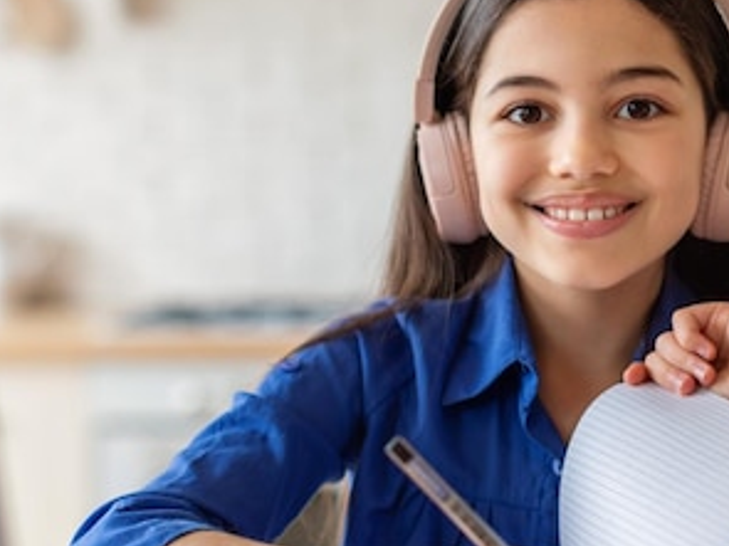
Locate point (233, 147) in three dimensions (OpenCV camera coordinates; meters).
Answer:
(-0.27, -0.26, 3.95)

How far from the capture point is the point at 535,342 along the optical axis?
1597 mm

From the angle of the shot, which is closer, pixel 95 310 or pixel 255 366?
pixel 255 366

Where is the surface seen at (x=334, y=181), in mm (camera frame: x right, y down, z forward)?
(-59, -184, 3911)

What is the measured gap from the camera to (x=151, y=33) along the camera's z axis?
156 inches

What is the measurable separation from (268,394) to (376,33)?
7.99ft

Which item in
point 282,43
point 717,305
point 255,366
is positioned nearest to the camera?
point 717,305

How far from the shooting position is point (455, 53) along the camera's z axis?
5.24 ft

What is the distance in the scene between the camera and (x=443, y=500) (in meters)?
1.03

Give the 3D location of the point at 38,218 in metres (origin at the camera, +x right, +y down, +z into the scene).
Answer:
(-0.67, -0.11, 4.04)

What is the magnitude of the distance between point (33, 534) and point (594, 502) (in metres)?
2.38

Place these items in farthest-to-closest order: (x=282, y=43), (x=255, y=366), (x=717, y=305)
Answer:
(x=282, y=43), (x=255, y=366), (x=717, y=305)

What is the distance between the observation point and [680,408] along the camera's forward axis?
4.16 ft

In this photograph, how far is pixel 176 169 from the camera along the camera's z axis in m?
3.98

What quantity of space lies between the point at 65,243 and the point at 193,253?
0.89 ft

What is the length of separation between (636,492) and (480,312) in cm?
43

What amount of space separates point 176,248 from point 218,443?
256cm

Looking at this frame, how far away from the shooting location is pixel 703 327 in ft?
4.41

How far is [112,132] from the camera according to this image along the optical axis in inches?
158

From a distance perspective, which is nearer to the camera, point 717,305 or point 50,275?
point 717,305

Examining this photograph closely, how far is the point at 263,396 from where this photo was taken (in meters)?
1.52

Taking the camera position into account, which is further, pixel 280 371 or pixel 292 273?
pixel 292 273

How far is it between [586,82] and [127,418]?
203cm
